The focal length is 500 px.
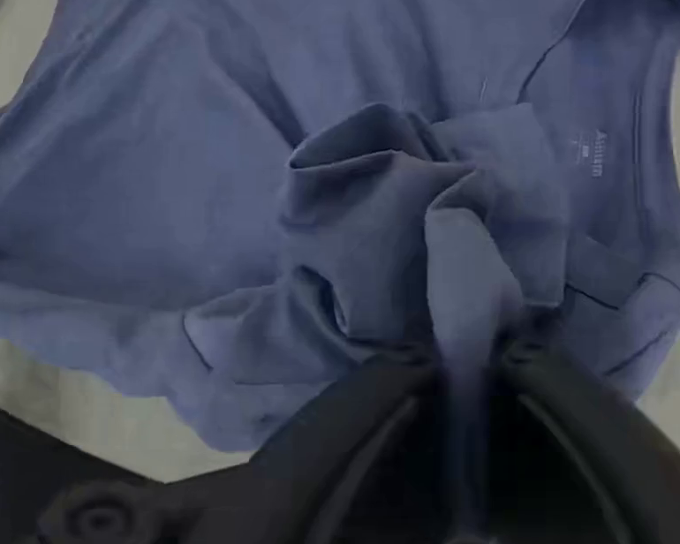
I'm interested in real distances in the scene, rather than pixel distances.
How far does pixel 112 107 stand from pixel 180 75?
3.18 inches

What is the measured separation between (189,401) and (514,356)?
219 mm

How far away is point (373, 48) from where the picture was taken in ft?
0.854

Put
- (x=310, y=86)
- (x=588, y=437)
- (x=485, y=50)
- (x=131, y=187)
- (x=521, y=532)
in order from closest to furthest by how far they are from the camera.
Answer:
(x=588, y=437), (x=521, y=532), (x=485, y=50), (x=310, y=86), (x=131, y=187)

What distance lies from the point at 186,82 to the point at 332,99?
0.445 feet

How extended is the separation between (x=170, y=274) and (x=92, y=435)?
0.137 m

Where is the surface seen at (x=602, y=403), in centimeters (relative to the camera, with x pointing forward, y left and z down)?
(7.5, -4.1, 2.4)

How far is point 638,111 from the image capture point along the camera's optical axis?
19.5 centimetres

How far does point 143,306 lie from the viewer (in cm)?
29.8

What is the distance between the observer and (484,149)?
210 millimetres

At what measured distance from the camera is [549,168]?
200mm

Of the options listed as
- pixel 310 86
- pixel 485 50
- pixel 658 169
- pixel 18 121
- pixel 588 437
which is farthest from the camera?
pixel 18 121

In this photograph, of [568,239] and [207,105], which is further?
[207,105]

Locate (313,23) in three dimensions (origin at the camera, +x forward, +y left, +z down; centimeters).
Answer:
(29.0, 2.2, -15.3)

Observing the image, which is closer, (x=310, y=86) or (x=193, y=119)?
(x=310, y=86)

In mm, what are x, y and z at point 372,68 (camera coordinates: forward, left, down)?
(256, -15, -109)

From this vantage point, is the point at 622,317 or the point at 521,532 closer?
the point at 521,532

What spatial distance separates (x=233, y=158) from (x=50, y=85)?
0.302m

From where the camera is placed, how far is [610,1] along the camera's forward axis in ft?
0.678

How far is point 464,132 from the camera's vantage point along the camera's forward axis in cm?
21.6

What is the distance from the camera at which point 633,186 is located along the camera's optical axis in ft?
0.629

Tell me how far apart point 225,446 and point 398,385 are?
191 millimetres

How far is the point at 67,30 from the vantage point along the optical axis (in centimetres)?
49.0
